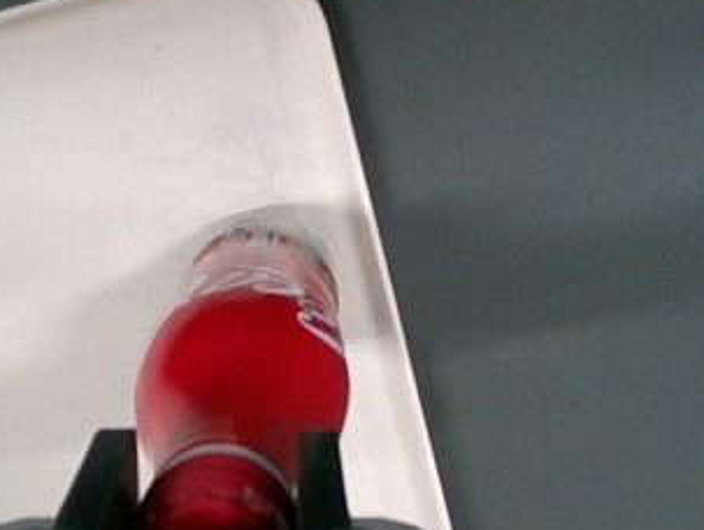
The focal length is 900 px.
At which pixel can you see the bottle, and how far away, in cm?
[238, 394], 19.2 cm

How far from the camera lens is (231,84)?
12.39 inches

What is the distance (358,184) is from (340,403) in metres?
0.13

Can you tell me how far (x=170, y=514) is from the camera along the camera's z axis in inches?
5.65

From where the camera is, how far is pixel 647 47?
31.8 cm

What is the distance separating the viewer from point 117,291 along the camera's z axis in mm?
333

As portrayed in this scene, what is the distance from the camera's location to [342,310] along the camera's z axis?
33.8 cm

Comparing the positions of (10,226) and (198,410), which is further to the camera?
(10,226)

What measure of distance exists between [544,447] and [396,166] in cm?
12.2

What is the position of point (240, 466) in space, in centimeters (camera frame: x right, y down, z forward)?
(-1.9, 3.3, 15.3)

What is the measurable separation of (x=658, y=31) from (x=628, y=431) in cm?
14.8

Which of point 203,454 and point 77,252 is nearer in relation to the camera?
point 203,454

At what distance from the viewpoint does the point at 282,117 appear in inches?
12.55

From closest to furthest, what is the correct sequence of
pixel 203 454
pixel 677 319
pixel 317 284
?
pixel 203 454 → pixel 317 284 → pixel 677 319

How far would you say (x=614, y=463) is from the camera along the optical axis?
14.12 inches

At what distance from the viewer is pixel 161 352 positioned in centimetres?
20.8

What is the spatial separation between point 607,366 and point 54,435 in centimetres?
21.2

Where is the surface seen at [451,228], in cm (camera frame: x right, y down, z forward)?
(3.6, -1.4, 33.2)
